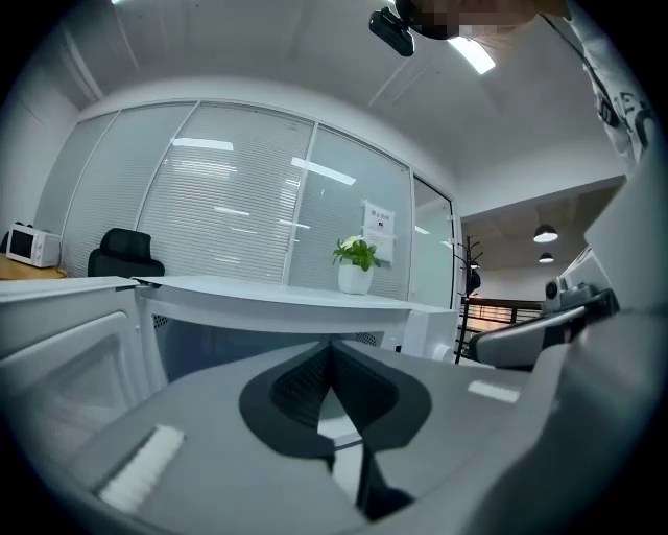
Input: What's the distance from my viewpoint to the point at <365, 157>? Answer in a sentence.
Output: Looking through the camera, the point at <365, 157> is about 49.4 inches away.
Input: How far is it from the point at <354, 371> over to the point at <227, 307>? Answer in a sentence.
Output: Measured in 3D, the distance from the point at <354, 371> to the point at <227, 307> is 5.0 inches.
Input: The point at <354, 371> or the point at <227, 307>, farther from camera? Answer in a sentence.
Output: Of the pair the point at <354, 371> and the point at <227, 307>, the one farther out is the point at <227, 307>.
